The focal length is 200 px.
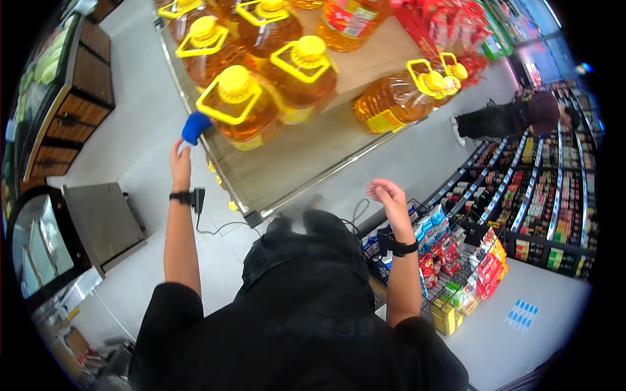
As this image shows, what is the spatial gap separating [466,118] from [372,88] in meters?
1.849

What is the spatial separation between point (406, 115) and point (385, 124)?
0.087 m

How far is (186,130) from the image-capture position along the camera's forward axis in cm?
53.0

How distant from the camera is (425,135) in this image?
179.1cm

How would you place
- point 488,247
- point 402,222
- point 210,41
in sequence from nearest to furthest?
point 210,41, point 402,222, point 488,247

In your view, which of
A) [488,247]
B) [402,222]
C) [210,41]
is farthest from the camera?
[488,247]

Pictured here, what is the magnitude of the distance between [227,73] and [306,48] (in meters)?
0.142

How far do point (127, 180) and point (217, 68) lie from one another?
1.687 meters

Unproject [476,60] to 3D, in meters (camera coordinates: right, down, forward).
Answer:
(0.928, -0.684, 0.619)

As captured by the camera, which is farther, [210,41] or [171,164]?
[171,164]

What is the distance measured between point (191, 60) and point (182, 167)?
26.2 cm

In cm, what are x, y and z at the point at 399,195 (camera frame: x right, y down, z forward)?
(20.6, 2.4, 41.7)

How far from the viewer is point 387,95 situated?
18.35 inches

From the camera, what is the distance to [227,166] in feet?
1.904

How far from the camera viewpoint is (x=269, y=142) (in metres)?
0.628

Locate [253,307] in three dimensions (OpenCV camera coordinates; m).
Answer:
(-0.085, 0.193, 0.264)

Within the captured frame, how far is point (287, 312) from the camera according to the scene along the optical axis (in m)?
0.255

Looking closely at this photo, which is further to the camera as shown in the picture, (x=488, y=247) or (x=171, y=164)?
(x=488, y=247)

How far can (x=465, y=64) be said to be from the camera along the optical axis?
586 millimetres

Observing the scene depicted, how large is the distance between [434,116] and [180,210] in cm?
232.1

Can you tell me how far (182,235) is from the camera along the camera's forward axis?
1.163 feet

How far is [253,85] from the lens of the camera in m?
0.301
